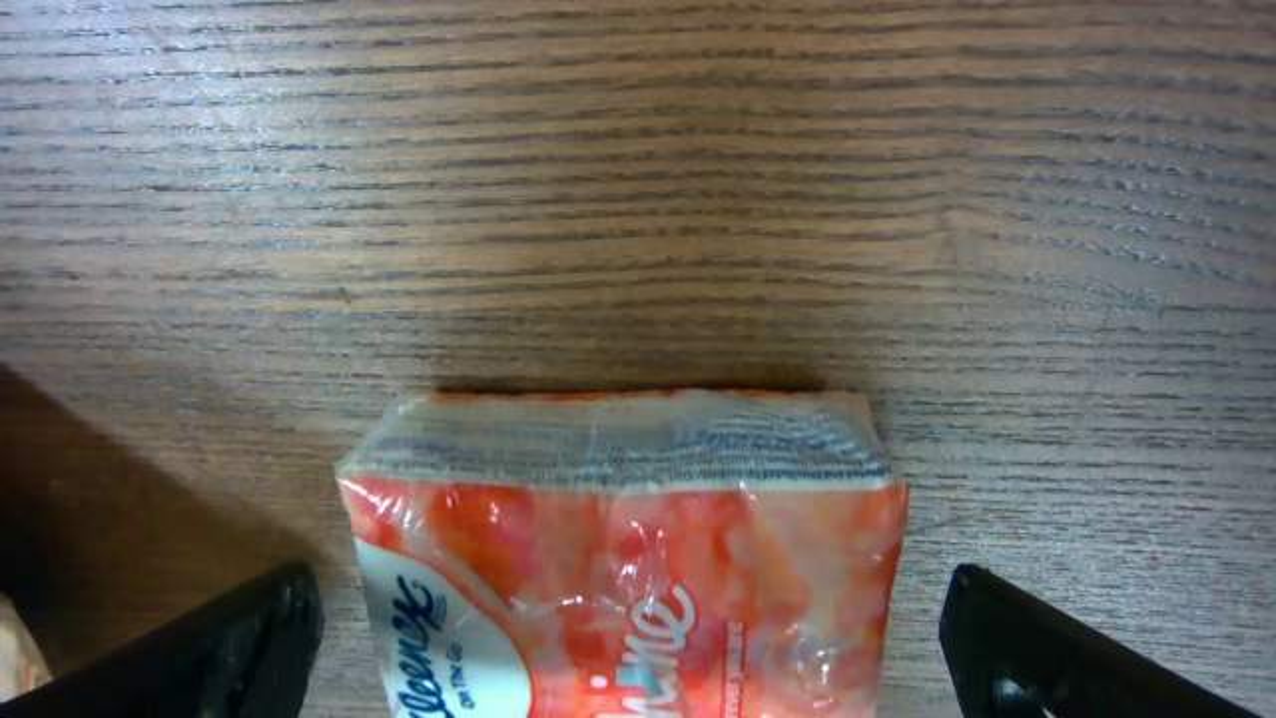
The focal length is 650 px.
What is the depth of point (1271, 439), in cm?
10.4
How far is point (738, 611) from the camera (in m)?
0.08
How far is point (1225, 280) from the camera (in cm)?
9.6
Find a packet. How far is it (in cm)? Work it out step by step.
Position in the image: (627, 547)
Edges: (357, 554), (898, 554)
Span in the image = 898 - 357 = 541 px
Real span: about 6.8 cm
Depth = focal length * real span / span in the image = 650 * 6.8 / 541 = 8.2 cm
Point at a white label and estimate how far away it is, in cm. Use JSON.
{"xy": [453, 669], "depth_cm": 8.5}
